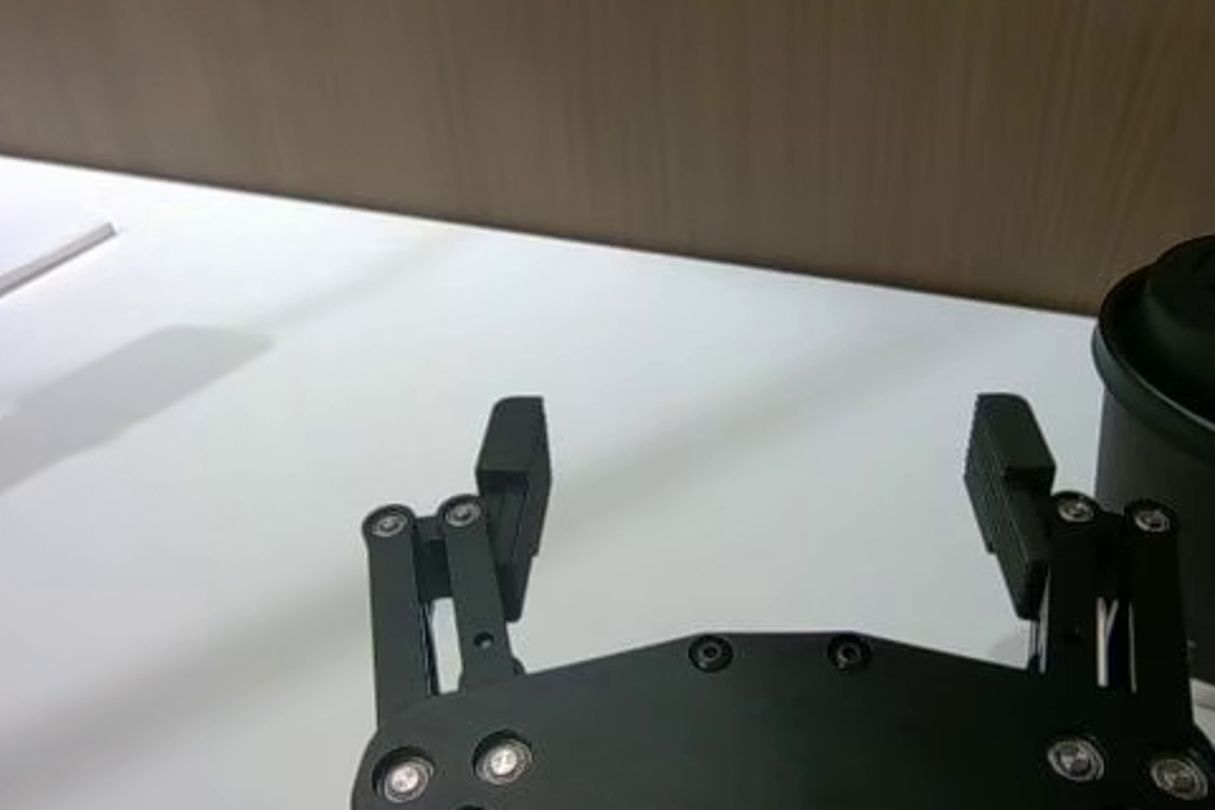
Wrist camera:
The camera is 238 mm above the countertop.
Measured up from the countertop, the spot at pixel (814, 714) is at 148 mm.
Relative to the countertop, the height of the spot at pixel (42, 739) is 0 mm.
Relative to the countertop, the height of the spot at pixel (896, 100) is 87 mm.
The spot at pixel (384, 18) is 102 mm above the countertop.
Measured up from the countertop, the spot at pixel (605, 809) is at 148 mm.
